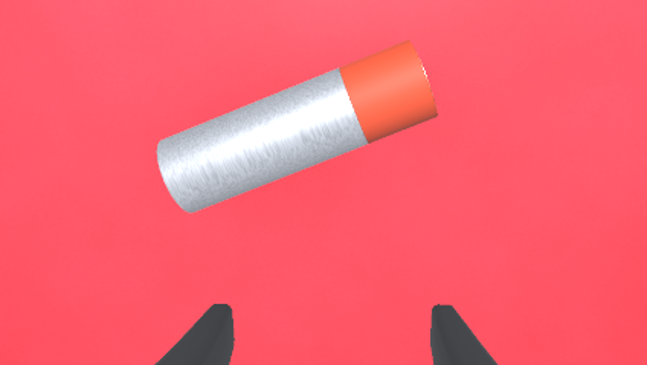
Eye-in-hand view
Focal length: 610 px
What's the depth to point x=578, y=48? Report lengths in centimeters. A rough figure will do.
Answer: Approximately 16 cm.
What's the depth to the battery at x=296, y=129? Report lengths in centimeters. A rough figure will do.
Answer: Approximately 15 cm.
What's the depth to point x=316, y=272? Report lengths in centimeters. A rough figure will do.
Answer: Approximately 18 cm.
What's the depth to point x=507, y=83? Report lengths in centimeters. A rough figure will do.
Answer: Approximately 16 cm.
